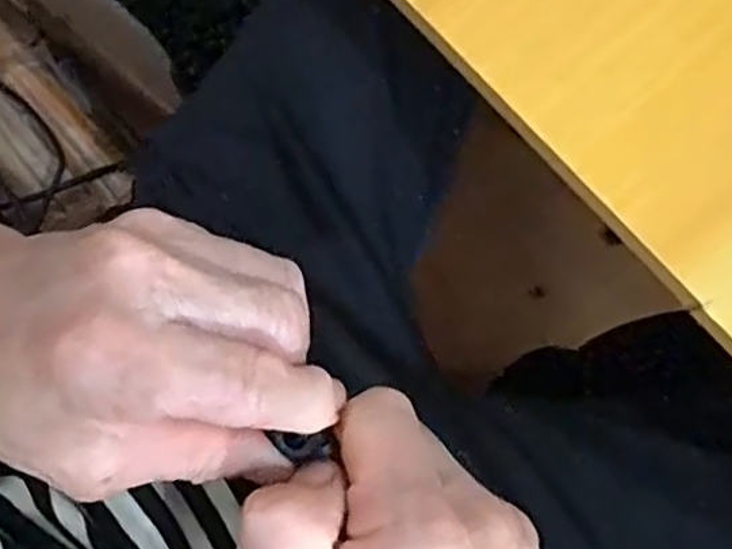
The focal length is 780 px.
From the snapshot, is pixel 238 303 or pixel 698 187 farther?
pixel 698 187

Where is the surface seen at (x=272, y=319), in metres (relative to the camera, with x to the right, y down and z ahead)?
(-0.024, 0.012, 0.201)

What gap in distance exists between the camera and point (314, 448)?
22.6 cm

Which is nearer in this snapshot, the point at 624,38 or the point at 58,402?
the point at 58,402

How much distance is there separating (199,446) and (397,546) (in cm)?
5.9

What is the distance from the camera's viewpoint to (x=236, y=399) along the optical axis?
0.606ft

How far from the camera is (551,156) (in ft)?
1.03

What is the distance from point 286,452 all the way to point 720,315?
0.18 meters

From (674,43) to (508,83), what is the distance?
2.74 inches

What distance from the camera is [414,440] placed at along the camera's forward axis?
21.8cm

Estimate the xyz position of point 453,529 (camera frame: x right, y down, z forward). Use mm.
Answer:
(22, 64, 200)

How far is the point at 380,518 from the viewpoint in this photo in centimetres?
20.2

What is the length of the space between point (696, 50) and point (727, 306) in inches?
4.10

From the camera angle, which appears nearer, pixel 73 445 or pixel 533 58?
pixel 73 445

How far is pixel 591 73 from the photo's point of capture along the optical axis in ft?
1.04

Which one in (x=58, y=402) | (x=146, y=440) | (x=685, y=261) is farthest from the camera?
(x=685, y=261)

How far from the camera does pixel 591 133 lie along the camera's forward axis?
312mm

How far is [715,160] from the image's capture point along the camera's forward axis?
312mm

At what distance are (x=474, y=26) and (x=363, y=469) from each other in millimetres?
194

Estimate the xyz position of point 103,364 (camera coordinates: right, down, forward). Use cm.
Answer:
(-5.7, 2.0, 16.9)

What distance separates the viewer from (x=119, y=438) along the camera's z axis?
0.647ft

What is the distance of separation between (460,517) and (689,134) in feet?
0.63

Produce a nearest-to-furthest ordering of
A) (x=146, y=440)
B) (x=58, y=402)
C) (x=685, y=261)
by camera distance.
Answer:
(x=58, y=402), (x=146, y=440), (x=685, y=261)
